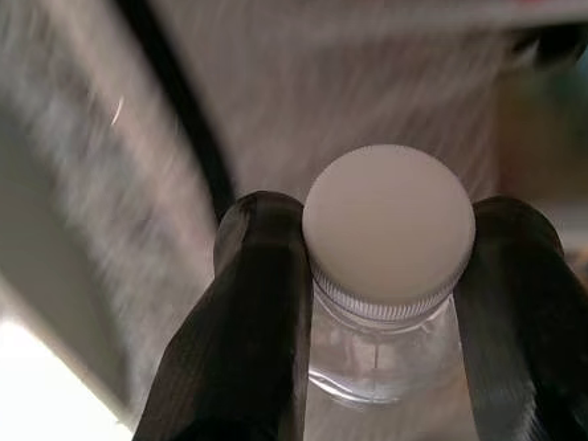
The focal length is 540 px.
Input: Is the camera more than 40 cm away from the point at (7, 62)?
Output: No.
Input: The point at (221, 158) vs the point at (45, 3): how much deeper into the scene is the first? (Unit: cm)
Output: About 3.0 cm.
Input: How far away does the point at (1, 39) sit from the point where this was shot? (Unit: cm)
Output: About 15.7 cm.
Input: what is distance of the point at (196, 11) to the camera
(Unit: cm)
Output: About 15.8 cm.
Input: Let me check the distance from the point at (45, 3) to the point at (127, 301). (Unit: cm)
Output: About 13.2 cm.
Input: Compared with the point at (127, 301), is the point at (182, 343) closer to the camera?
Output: Yes.
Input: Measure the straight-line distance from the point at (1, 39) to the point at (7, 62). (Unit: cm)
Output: About 0.8 cm.
